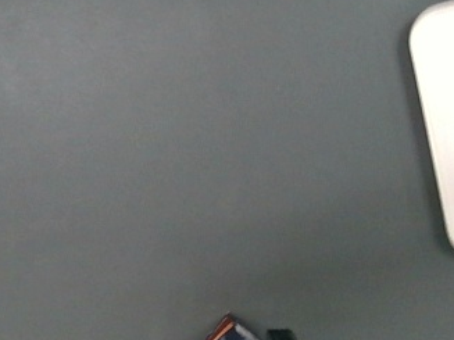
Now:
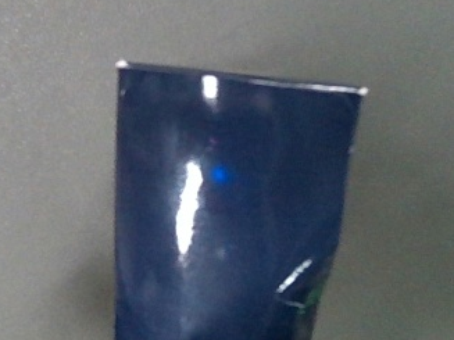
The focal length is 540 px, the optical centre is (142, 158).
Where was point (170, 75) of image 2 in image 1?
moved
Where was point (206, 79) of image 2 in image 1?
moved
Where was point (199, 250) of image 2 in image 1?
moved
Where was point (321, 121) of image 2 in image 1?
moved
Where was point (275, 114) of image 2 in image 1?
moved
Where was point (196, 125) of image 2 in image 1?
moved
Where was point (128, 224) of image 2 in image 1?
moved
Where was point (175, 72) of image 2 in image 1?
moved
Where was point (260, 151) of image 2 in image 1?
moved
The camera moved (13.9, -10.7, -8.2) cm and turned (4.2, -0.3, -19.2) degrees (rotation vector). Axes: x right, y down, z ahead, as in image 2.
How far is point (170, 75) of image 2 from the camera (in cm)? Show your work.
Match in image 1: it moved, so can't triangulate
Estimated depth ~ 10.0 cm
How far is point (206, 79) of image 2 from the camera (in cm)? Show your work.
Match in image 1: it moved, so can't triangulate
Estimated depth ~ 9.8 cm
